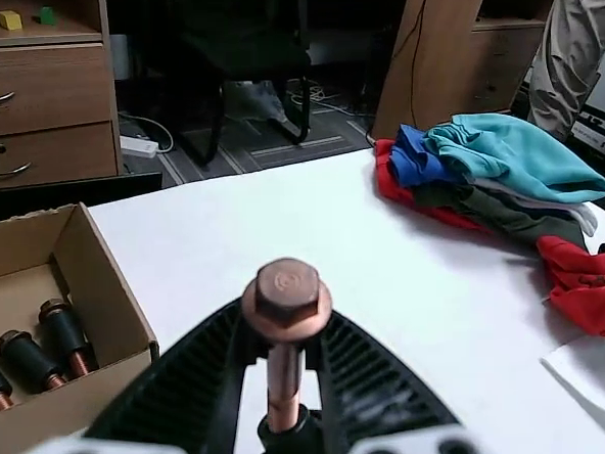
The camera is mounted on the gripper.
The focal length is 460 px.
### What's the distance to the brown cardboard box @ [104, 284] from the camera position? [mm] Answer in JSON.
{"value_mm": 312}

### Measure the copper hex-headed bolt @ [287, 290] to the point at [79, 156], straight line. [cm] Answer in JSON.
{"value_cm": 129.8}

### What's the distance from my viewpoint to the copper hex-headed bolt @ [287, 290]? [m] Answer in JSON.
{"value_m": 0.111}

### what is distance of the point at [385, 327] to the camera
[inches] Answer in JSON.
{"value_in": 14.5}

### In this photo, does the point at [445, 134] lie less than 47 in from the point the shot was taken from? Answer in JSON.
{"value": true}

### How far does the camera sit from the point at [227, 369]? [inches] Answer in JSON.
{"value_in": 3.8}

